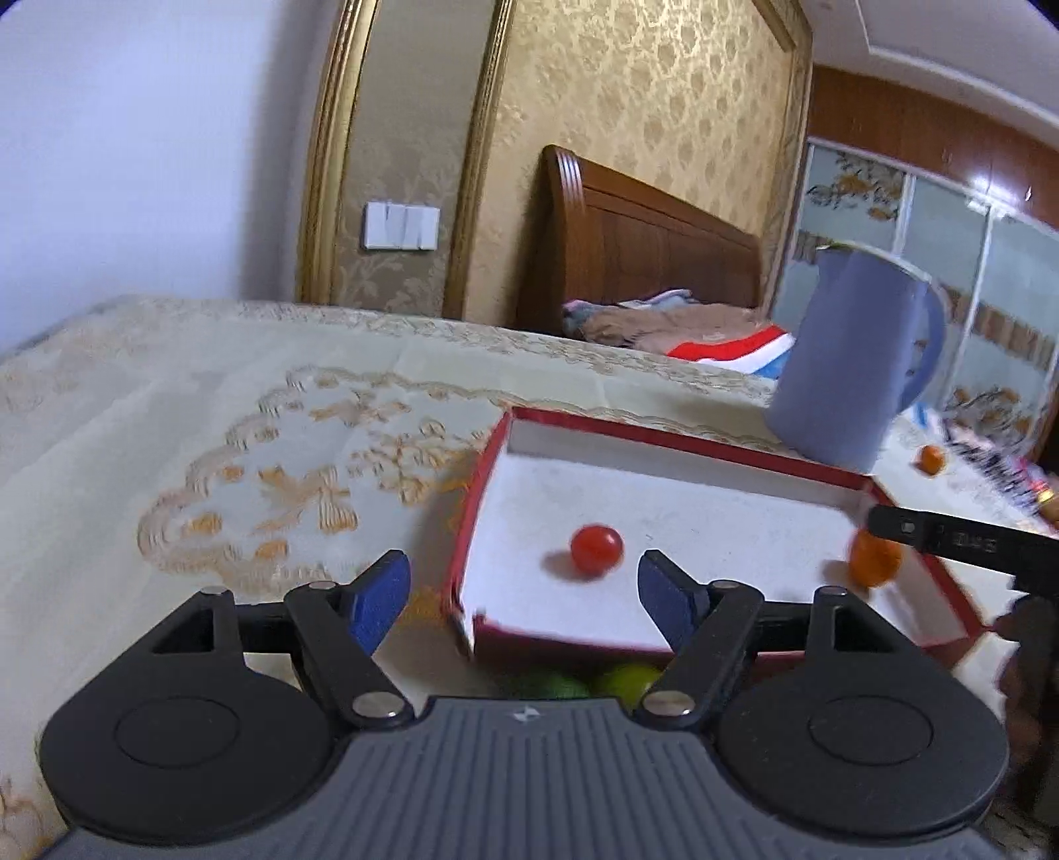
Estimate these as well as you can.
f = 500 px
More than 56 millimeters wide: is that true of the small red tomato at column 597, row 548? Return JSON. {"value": false}
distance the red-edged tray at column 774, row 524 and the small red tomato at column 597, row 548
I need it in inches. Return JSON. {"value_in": 6.5}
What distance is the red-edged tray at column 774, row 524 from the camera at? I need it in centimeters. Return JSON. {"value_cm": 32.5}
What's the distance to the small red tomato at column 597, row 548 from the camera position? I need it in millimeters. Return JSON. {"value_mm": 247}
